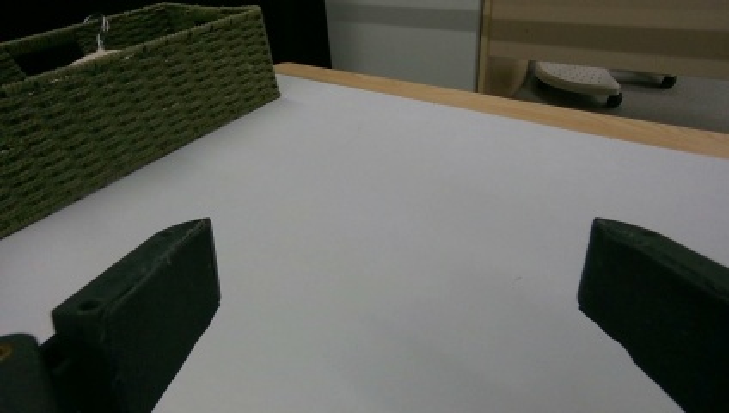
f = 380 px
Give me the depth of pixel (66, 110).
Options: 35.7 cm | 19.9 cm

35.7 cm

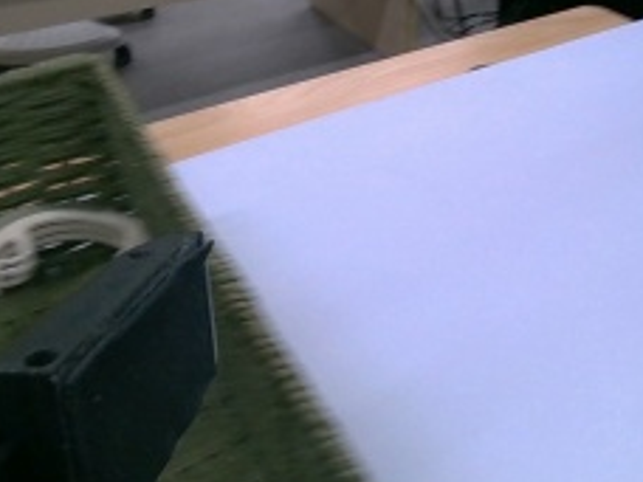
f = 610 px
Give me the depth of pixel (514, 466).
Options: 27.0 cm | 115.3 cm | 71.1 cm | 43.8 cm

27.0 cm

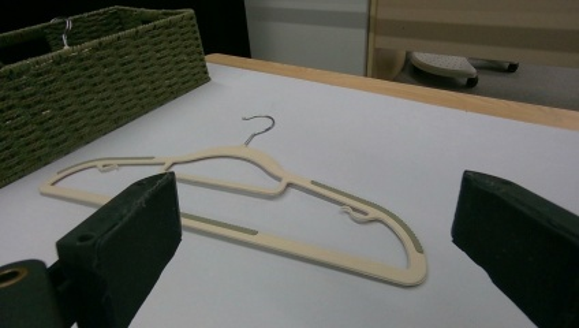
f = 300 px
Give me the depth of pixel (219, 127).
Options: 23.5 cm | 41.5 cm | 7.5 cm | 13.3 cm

41.5 cm

